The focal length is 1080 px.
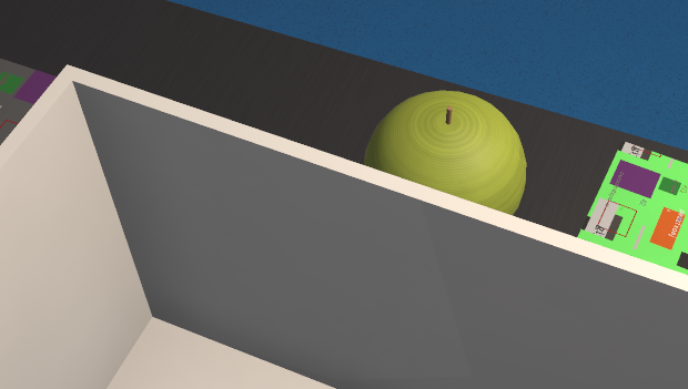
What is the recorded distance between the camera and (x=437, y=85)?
2.015 ft

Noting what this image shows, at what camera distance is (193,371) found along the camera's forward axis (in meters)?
0.51

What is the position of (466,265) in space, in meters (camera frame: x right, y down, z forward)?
(0.043, 0.025, 0.373)

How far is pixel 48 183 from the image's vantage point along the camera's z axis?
398 millimetres

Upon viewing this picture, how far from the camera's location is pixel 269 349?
0.50 m

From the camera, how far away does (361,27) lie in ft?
5.34

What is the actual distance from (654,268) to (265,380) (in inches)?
8.77

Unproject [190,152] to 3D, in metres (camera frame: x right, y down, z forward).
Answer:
(-0.056, -0.015, 0.394)

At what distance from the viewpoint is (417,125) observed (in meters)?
0.50

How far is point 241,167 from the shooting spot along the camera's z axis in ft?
1.27

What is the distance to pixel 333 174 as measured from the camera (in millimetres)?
366

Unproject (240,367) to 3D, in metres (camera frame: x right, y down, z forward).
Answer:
(-0.049, 0.081, 0.507)

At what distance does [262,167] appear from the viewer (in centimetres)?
38.1
